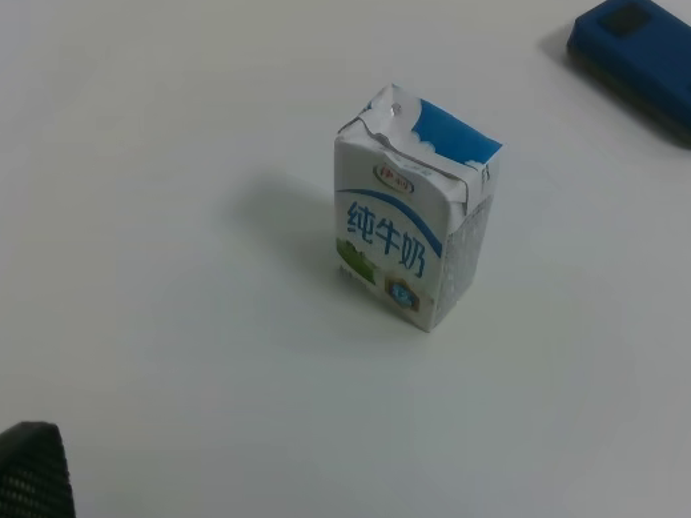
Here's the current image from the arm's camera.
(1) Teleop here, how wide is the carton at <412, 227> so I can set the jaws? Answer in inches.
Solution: roughly 3.3 inches
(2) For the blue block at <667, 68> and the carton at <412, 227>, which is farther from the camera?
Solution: The more distant is the blue block.
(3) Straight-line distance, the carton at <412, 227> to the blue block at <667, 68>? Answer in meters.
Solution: About 0.225 meters, straight-line.
